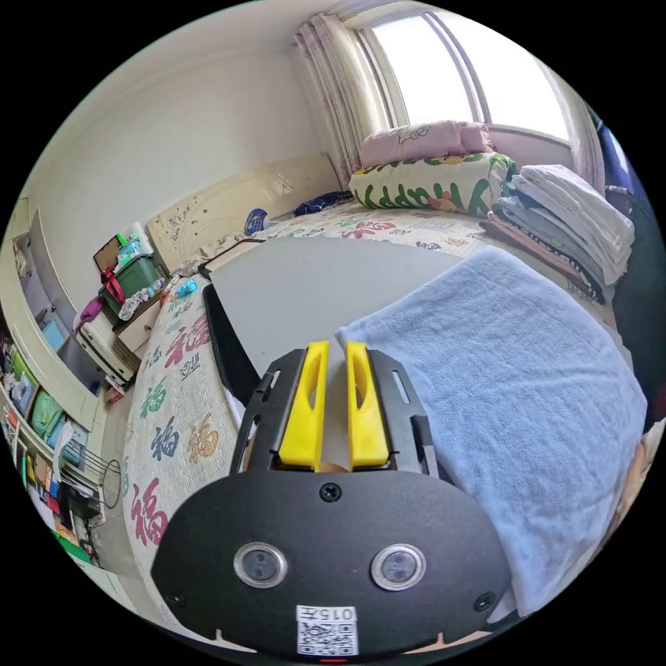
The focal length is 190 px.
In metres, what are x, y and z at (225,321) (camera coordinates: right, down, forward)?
(-0.317, -0.051, 0.505)

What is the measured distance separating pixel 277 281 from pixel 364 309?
1.189 feet

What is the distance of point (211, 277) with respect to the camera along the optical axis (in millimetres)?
994

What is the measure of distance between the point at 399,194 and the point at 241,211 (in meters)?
1.750

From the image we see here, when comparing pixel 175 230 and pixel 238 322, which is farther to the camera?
pixel 175 230

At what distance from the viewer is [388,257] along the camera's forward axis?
521mm

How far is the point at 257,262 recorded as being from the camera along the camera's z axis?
0.873 metres

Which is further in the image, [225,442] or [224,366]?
[224,366]

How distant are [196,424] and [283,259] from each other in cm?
68.8

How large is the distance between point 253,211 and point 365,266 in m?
2.112

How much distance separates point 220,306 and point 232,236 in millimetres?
1569

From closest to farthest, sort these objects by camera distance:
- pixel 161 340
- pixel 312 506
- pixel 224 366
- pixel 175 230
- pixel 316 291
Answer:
pixel 312 506 → pixel 224 366 → pixel 316 291 → pixel 161 340 → pixel 175 230

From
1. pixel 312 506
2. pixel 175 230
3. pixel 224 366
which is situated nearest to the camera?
pixel 312 506

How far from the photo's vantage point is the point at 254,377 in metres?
0.318

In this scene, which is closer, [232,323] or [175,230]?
[232,323]

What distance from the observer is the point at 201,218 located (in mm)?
1575

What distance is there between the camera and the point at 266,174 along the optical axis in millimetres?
1757

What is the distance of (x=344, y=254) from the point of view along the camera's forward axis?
61.4 cm

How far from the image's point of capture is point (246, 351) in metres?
0.375

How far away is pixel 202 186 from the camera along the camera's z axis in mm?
1426

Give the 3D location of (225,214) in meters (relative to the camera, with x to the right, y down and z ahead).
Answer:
(-1.226, -1.403, 1.703)

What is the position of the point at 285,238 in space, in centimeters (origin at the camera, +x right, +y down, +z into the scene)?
(-31.4, -63.7, 110.7)

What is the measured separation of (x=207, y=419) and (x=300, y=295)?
347 millimetres
